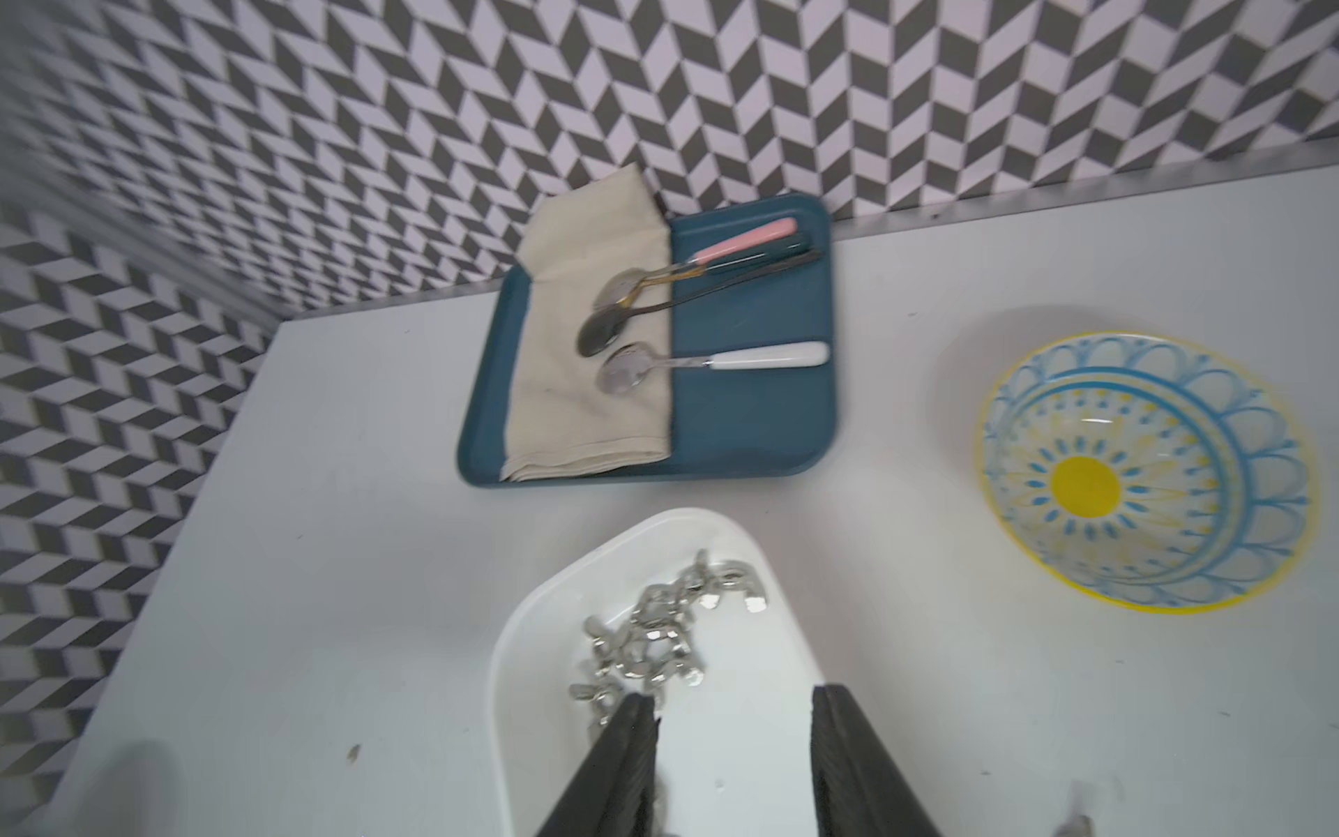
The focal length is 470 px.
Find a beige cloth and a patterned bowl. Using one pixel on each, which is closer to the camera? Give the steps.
Beige cloth: at (597, 231), depth ≈ 39.0 cm
Patterned bowl: at (1151, 480), depth ≈ 23.5 cm
Comparison: 23.5 < 39.0
Closer to the camera: patterned bowl
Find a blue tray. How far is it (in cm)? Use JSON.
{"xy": [755, 423], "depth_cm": 31.8}
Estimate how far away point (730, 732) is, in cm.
25.6
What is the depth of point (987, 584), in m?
0.248
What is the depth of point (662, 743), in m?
0.263
